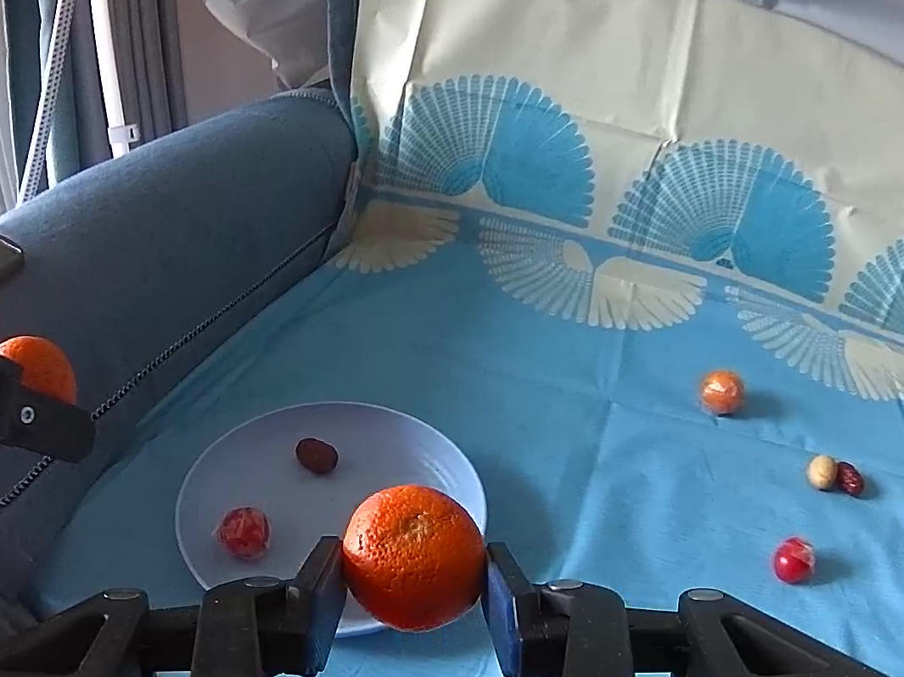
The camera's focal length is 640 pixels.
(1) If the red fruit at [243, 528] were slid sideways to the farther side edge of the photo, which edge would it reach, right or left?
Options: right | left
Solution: right
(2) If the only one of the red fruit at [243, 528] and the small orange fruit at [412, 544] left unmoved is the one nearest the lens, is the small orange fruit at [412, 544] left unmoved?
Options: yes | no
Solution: yes
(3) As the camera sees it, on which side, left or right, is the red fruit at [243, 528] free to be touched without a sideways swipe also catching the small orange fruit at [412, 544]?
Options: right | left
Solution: left
